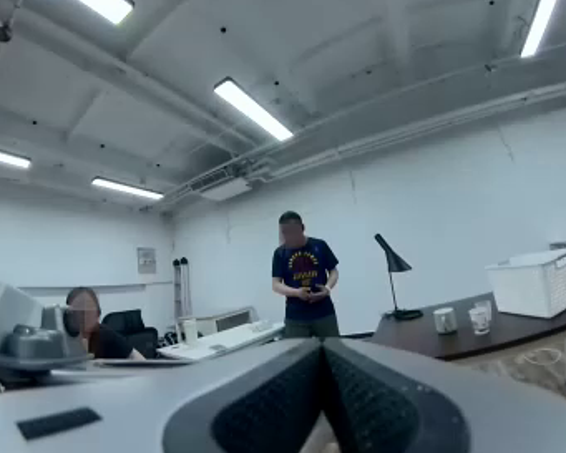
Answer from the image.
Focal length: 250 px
Q1. How far apart are the basket at pixel column 541, row 282 and the spot at column 520, row 25 in real space, point to point? Measure in feet. Return JSON.
A1. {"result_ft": 12.0}

Q2. Calculate the distance from the cups at pixel column 482, row 321 to the spot at column 302, row 160. Measure in feet. Return JSON.
A2. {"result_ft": 10.4}

Q3. Out of the spot at column 520, row 25 and the basket at pixel column 541, row 282, which one is the farther away? Return JSON.
A3. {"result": "spot at column 520, row 25"}

Q4. depth check: the spot at column 130, row 196 beyond the cups at pixel column 482, row 321? Return JSON.
A4. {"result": true}

